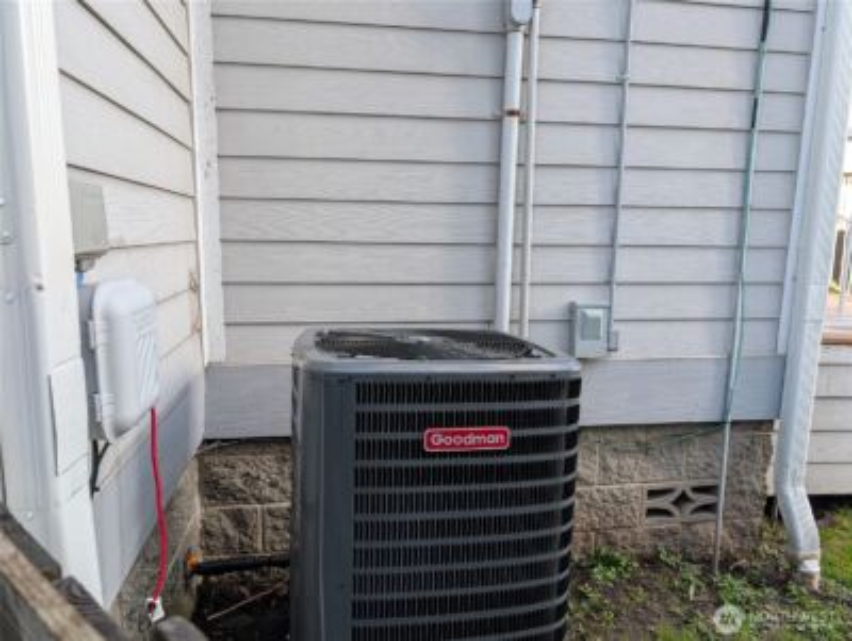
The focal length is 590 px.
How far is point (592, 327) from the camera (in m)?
2.31
